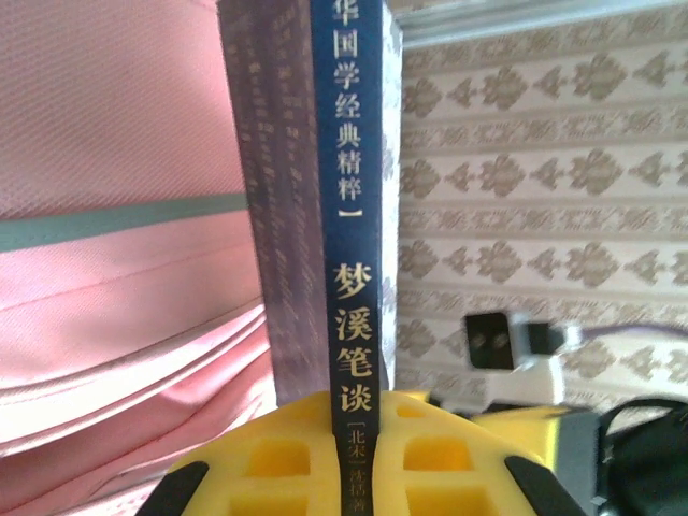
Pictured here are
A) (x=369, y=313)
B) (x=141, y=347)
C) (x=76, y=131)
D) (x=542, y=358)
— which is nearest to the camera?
(x=369, y=313)

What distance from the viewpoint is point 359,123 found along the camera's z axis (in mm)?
56

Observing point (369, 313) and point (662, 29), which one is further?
point (662, 29)

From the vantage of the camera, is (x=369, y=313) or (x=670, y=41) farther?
(x=670, y=41)

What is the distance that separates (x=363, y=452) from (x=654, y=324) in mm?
675

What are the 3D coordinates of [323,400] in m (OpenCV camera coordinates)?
(-0.005, 0.029, 0.085)

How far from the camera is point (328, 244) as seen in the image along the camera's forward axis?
0.06 meters

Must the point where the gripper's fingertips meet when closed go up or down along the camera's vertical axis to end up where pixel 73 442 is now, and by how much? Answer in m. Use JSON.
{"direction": "down", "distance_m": 0.039}

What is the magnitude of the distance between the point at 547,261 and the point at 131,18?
2.071ft

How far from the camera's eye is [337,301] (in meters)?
0.06

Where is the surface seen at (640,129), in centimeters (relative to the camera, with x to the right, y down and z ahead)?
(42.0, -18.6, 59.5)

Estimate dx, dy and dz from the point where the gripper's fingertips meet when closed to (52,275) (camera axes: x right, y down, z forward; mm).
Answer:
(-100, -29, 44)

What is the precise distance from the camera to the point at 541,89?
648mm

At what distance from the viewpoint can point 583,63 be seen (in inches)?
24.57

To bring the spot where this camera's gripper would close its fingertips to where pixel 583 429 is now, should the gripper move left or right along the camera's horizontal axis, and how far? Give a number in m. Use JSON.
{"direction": "right", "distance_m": 0.109}

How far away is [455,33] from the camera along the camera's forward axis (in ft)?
2.26

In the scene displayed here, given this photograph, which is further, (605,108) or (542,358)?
(605,108)

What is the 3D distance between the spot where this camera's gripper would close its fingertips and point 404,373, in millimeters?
672

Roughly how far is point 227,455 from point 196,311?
0.477 ft

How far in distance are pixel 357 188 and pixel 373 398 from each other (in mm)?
35

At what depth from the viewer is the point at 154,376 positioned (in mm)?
185

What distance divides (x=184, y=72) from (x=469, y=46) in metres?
0.64

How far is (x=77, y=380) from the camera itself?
150 mm

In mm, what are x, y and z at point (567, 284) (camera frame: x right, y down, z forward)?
(333, 39, 633)

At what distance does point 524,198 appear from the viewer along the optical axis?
0.66 meters

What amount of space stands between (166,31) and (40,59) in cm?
5.4

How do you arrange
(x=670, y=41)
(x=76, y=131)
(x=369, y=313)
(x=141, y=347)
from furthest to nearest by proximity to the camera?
(x=670, y=41)
(x=141, y=347)
(x=76, y=131)
(x=369, y=313)
